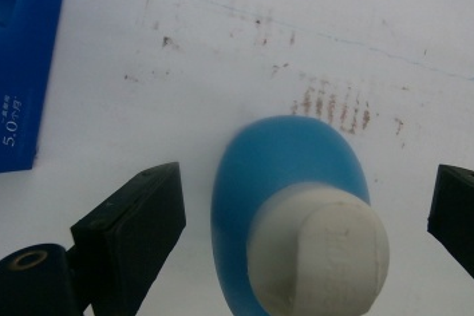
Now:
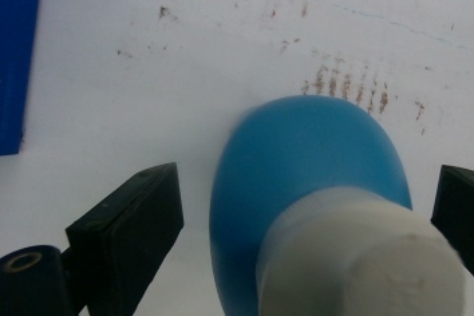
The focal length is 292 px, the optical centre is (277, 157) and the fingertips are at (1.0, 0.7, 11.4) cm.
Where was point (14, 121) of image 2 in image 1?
[29, 139]
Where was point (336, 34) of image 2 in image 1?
[321, 59]
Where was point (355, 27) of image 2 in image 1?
[338, 53]
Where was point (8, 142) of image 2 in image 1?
[23, 159]
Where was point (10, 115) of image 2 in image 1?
[26, 135]
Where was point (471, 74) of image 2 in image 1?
[445, 93]
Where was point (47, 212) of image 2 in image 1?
[56, 223]
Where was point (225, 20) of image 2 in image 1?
[222, 48]
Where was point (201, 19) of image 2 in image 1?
[200, 47]
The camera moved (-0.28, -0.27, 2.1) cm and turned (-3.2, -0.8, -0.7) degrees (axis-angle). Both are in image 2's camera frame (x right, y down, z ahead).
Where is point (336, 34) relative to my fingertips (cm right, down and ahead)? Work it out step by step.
Match in image 1: (321, 59)
Lens distortion: small
Without the rotation = (321, 59) rotated by (3.2, 0.8, 0.7) degrees = (327, 41)
Shift in x = 327 − 336 = -9 px, too small to triangulate
Estimated depth ≈ 22.6 cm
Right of the camera = (x − centre x) × depth / focal length = (336 − 277) × 22.6 / 292 = 4.6 cm
Down from the camera = (y − centre y) × depth / focal length = (34 − 157) × 22.6 / 292 = -9.5 cm
Offset = (right, down, depth) − fingertips = (4.6, -9.5, 22.6) − (1.0, 0.7, 11.4) = (3.6, -10.2, 11.2) cm
Is that point where the fingertips would close? no
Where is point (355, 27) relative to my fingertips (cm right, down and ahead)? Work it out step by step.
Match in image 1: (338, 53)
Lens distortion: small
Without the rotation = (338, 53) rotated by (3.2, 0.8, 0.7) degrees = (345, 35)
Shift in x = 345 − 355 = -10 px
Pixels from centre = 345 − 277 = 68 px
Depth = (focal length × move right − pixels from centre × move ahead) / shift = (292 × (-0.28) − 68 × 2.1) / (-10) = (-81.76 − 142.8) / (-10) = -224.56 / (-10) = 22.5 cm
Right of the camera = (x − centre x) × depth / focal length = (355 − 277) × 22.5 / 292 = 6.0 cm
Down from the camera = (y − centre y) × depth / focal length = (27 − 157) × 22.5 / 292 = -10.0 cm
Offset = (right, down, depth) − fingertips = (6.0, -10.0, 22.5) − (1.0, 0.7, 11.4) = (5.0, -10.7, 11.1) cm
Is that point where the fingertips would close? no
